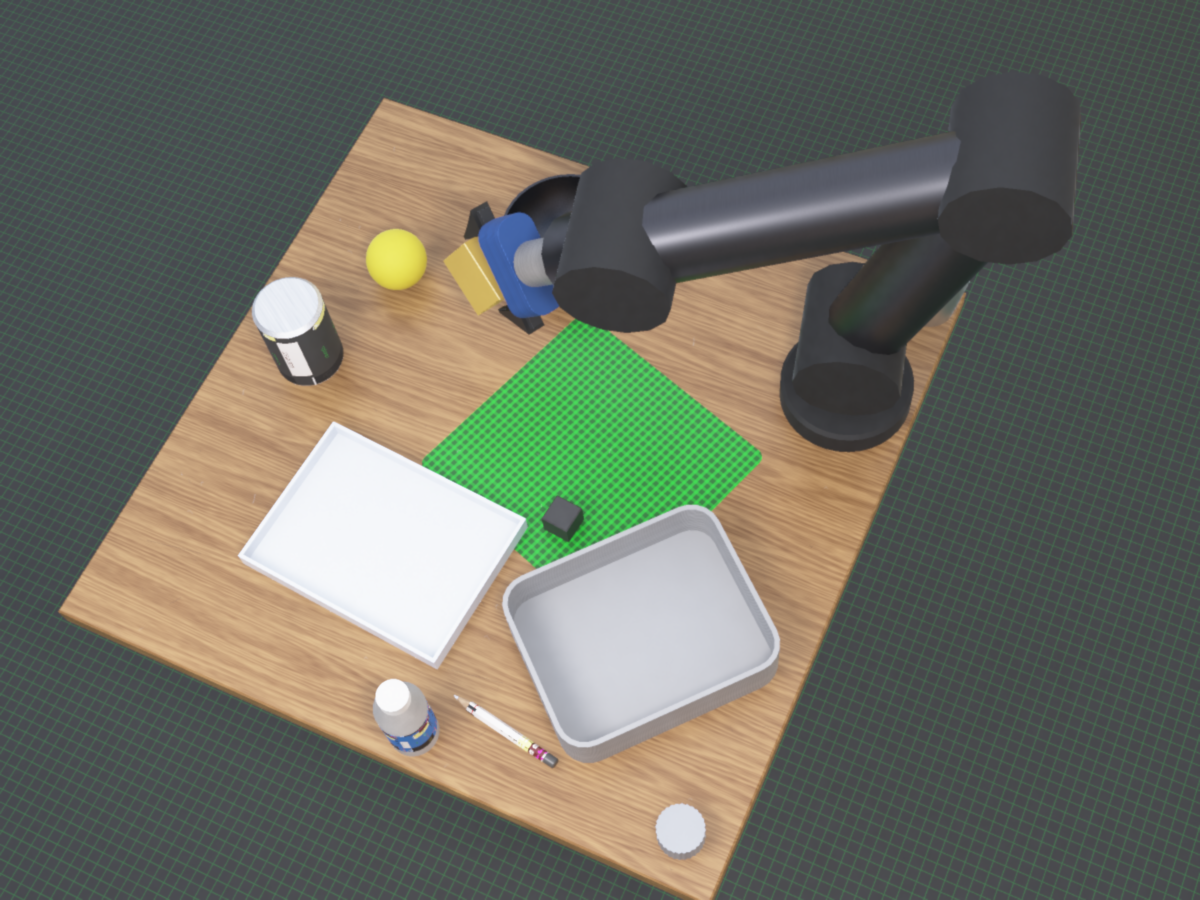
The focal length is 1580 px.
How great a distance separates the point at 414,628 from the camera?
62.05 inches

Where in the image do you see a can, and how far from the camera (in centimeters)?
[298,331], 161.8 centimeters

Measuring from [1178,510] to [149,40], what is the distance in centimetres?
214.7

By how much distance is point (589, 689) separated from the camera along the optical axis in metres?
1.535

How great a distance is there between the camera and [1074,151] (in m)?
1.252

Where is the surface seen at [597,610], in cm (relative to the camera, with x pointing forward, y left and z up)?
(157.1, 0.2, -16.0)

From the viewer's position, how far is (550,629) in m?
1.566

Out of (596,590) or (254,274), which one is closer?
(596,590)

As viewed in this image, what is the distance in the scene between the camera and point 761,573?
1580mm

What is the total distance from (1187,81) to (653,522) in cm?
189.7

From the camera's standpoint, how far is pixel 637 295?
1.351 m

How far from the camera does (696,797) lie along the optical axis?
4.870ft

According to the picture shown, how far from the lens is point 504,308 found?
1.580 m

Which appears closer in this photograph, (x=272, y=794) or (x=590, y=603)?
(x=590, y=603)

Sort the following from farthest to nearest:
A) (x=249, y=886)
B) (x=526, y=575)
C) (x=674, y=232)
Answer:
(x=249, y=886) → (x=526, y=575) → (x=674, y=232)

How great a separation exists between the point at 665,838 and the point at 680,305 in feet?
1.927

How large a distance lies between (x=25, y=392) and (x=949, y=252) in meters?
1.990

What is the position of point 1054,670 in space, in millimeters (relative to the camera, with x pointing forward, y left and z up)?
(2460, -708, -344)
